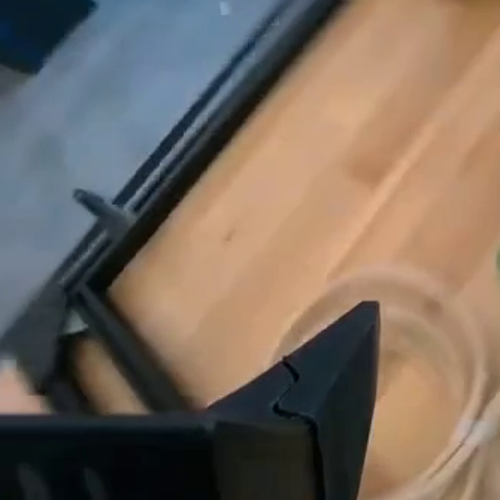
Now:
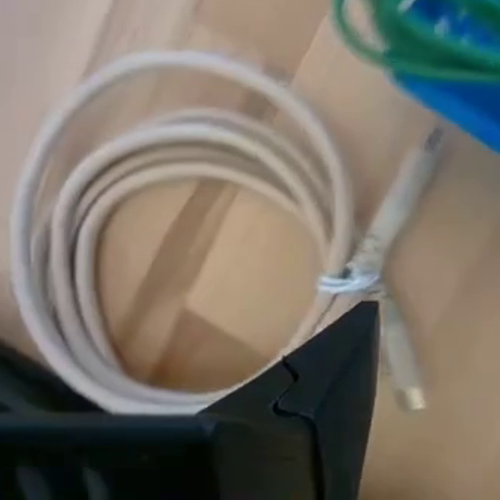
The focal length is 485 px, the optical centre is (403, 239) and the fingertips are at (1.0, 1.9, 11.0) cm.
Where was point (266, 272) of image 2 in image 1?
[416, 417]
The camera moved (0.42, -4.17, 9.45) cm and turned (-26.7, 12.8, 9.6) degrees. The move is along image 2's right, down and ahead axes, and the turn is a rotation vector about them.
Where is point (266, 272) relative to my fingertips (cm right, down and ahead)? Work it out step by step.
In image 1: (416, 417)
Lens distortion: small
With the camera's turn undone = (416, 417) rotated by (26.7, -12.8, -9.6) degrees = (317, 189)
Shift in y = 189 - 272 = -83 px
Pixels from centre = 189 - 239 = -50 px
Depth = (focal length × move down - pixels from centre × move ahead) / shift = (485 × (-4.17) - (-50) × 9.45) / (-83) = (-2022.45 - (-472.5)) / (-83) = -1549.95 / (-83) = 18.7 cm
Right of the camera = (x - centre x) × depth / focal length = (266 - 403) × 18.7 / 485 = -5.3 cm
Down from the camera = (y - centre y) × depth / focal length = (272 - 239) × 18.7 / 485 = 1.3 cm
From the fingertips = (right, down, depth) - fingertips = (-5.3, 1.3, 18.7) - (1.0, 1.9, 11.0) = (-6.3, -0.6, 7.7) cm
Between the fingers? no
